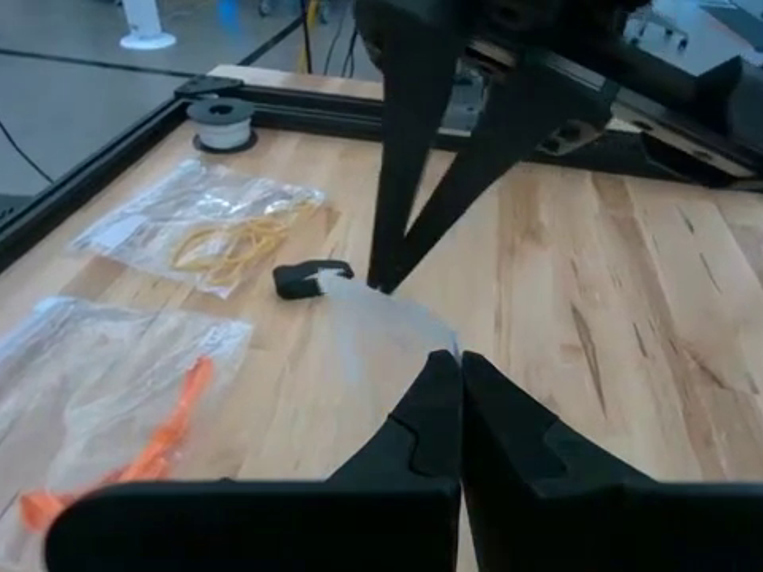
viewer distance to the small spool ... 534 millimetres
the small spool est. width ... 52 millimetres
